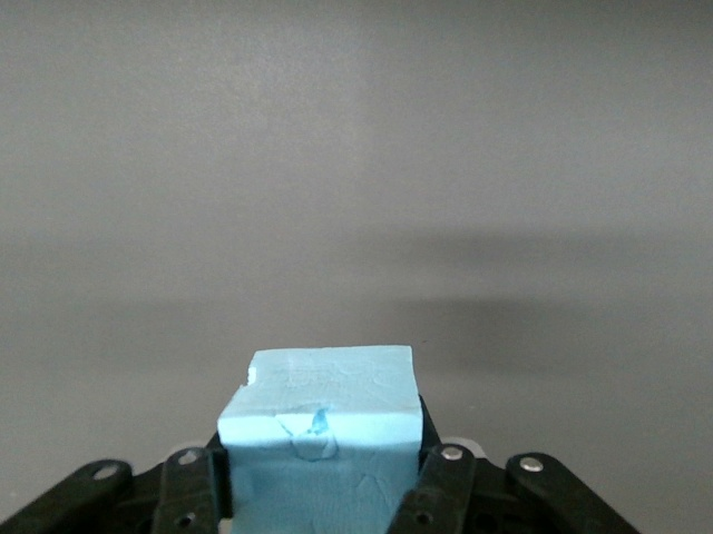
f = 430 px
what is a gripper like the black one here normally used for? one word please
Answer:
grasping
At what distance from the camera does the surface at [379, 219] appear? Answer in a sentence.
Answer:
The surface at [379, 219] has a depth from the camera of 37.9 cm.
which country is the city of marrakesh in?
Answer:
morocco
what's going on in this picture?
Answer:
a black robot gripper is holding a light blue block in front of a plain grey surface.
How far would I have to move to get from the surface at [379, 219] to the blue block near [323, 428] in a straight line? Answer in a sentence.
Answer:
The estimated distance from the blue block near [323, 428] to the surface at [379, 219] is 27.6 cm.
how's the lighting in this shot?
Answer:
fairly dim, with soft shadows
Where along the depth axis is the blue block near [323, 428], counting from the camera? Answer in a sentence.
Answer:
From where the picture was taken, the blue block near [323, 428] is about 11.8 cm away.
